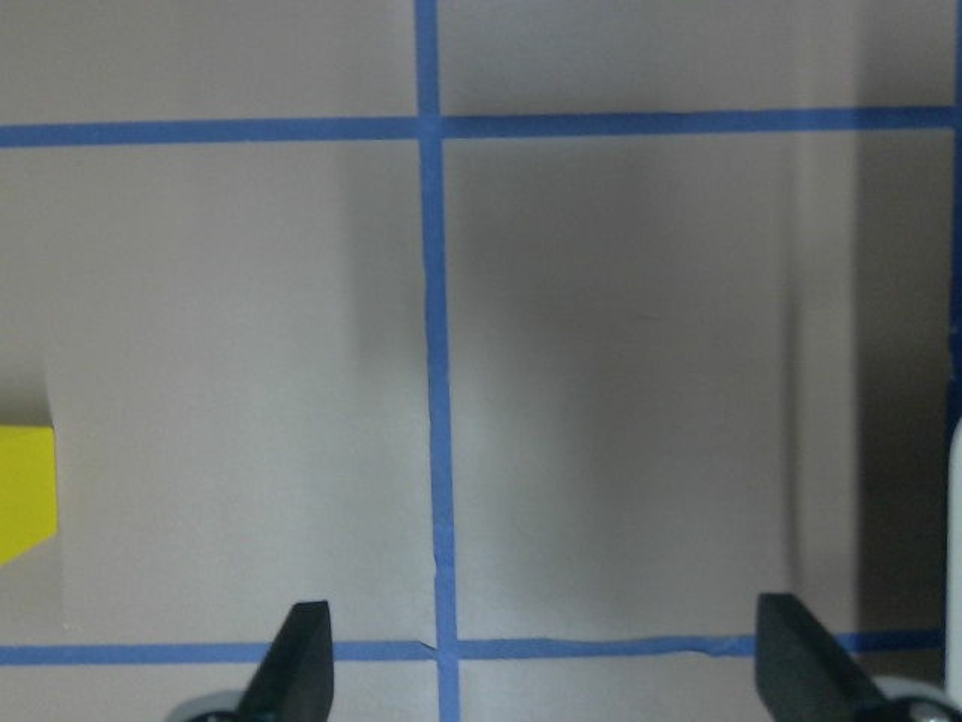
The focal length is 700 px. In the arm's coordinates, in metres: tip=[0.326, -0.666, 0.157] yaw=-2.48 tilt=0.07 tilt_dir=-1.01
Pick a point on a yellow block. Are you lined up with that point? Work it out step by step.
Yellow block: pixel (27, 467)
Going straight down, the gripper lands at: (512, 468)
Offset right in the image ≈ -0.216 m
Offset up in the image ≈ 0.010 m
Image right, in the arm's axes = (cos(yaw), sin(yaw)) = (cos(-2.48), sin(-2.48)) = (-0.789, -0.614)
Image up, in the arm's axes = (-sin(yaw), cos(yaw)) = (0.614, -0.789)
Move = offset right * image right + offset up * image up = -0.216 * (-0.789, -0.614) + 0.010 * (0.614, -0.789) = (0.177, 0.125) m
Goal = tip + move = (0.326, -0.666) + (0.177, 0.125) = (0.503, -0.541) m
Length of the move = sqrt(0.177^2 + 0.125^2) = 0.217 m
Lined up (within 0.02 m)? 0.217 >= 0.02, so no
